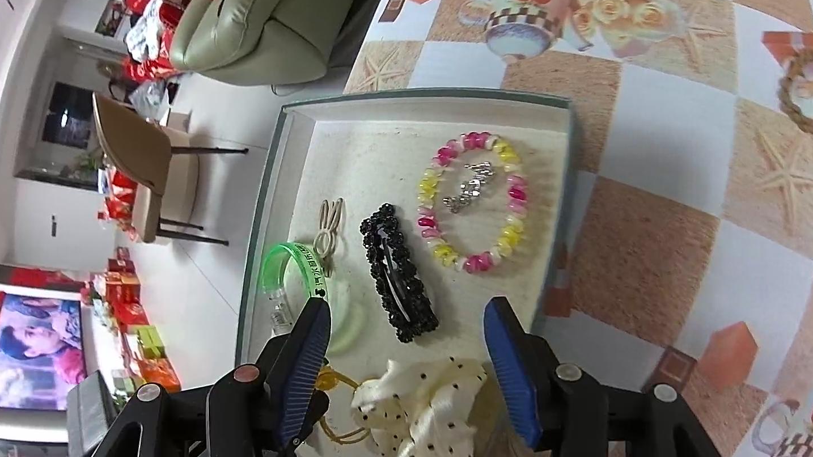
What's the range from the camera to the black hair clip at pixel (397, 282), in mm? Leave out the unit. 192
Tell me the actual length of the black hair clip at pixel (397, 282). I need it in mm. Leave out the unit. 77
